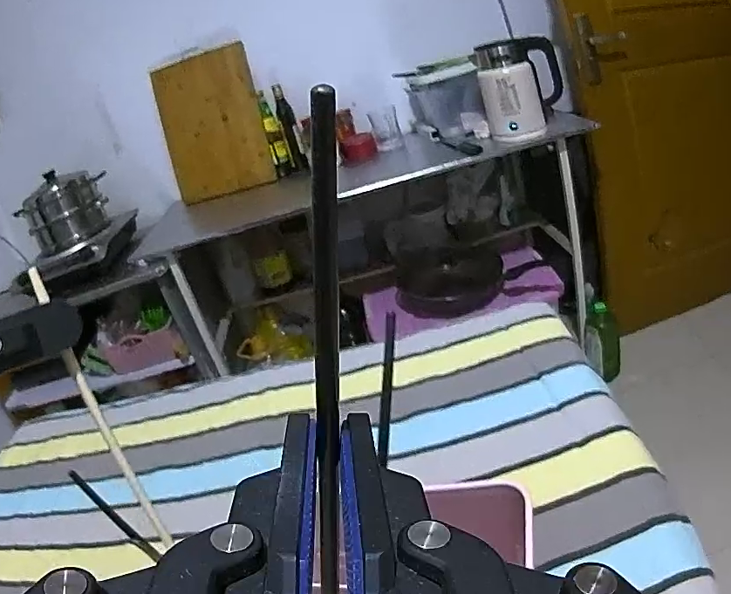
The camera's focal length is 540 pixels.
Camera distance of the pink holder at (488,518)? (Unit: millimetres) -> 248
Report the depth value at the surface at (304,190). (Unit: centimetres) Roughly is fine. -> 136
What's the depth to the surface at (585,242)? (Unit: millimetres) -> 1497
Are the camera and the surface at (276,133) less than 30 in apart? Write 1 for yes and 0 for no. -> 0
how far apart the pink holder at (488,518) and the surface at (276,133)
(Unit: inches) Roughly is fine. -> 57
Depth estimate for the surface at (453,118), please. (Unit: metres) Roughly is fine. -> 1.42
